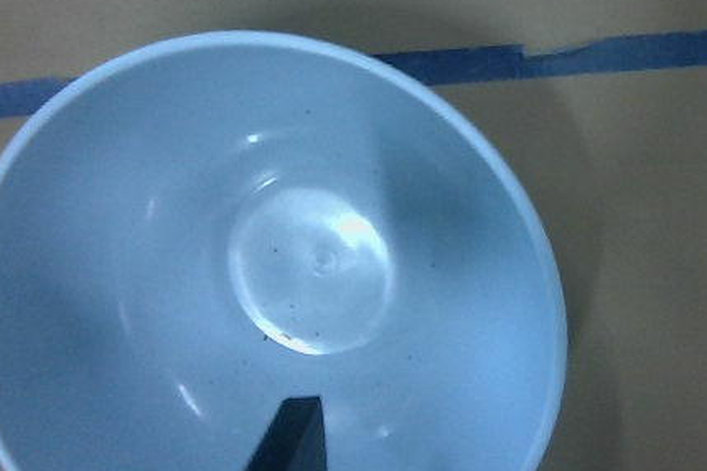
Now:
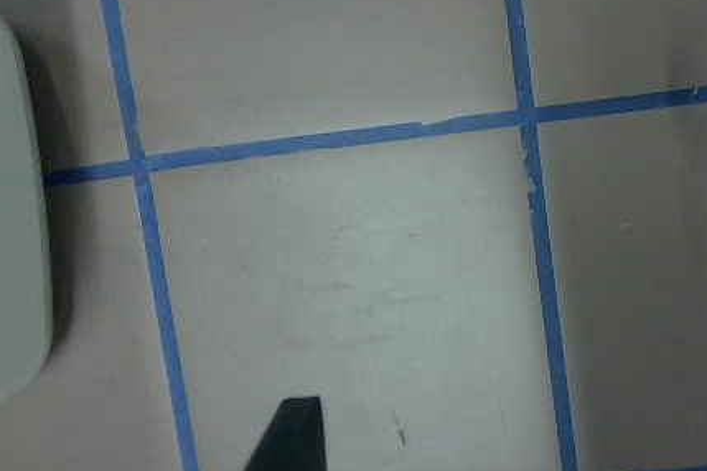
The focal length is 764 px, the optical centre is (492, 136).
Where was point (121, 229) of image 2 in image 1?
out of view
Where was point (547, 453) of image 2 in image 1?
out of view
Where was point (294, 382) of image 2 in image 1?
out of view
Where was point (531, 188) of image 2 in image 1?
out of view
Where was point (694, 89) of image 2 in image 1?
out of view
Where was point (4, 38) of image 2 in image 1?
out of view
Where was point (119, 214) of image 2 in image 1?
out of view
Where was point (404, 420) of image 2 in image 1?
out of view
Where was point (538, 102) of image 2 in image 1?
out of view
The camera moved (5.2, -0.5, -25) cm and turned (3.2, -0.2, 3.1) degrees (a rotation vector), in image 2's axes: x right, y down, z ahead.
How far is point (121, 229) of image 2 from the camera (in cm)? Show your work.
Same point in image 1: out of view, so can't triangulate
Depth by eye: about 47.7 cm
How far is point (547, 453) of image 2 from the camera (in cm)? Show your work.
Same point in image 1: out of view, so can't triangulate
Depth by eye: about 48.2 cm
